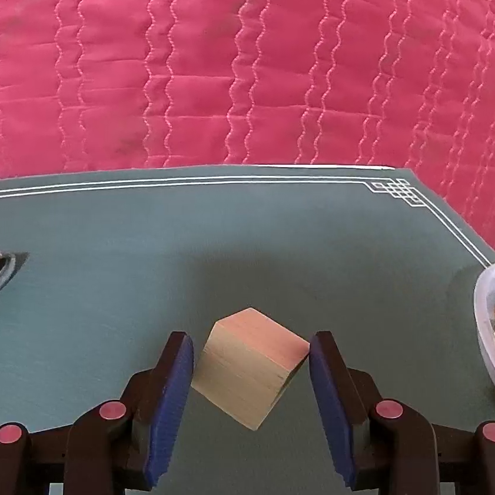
For my lab report, what is the width of the wooden cube?
[A] 3cm [B] 5cm
A

Please report the distance between the lens and the green mat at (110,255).
[A] 16cm [B] 9cm [C] 28cm
C

How far does the red quilted bedspread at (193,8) lie from the point of view of this shot?
[A] 76cm [B] 32cm [C] 50cm [D] 118cm
B

